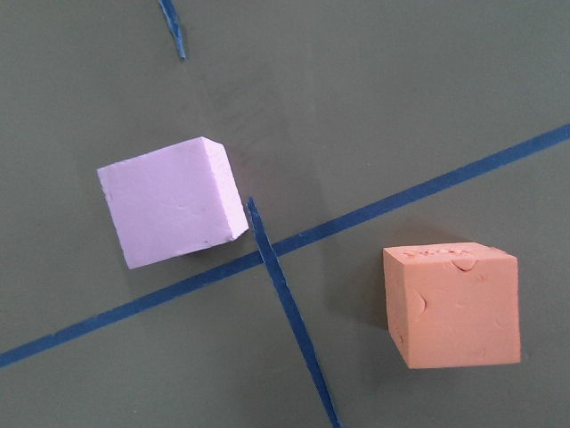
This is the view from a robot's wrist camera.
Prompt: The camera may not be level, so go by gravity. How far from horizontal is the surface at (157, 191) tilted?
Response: 1°

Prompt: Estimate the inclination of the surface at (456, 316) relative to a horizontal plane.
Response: 3°

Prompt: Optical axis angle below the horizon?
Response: 85°

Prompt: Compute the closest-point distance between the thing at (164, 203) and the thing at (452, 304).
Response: 9 cm

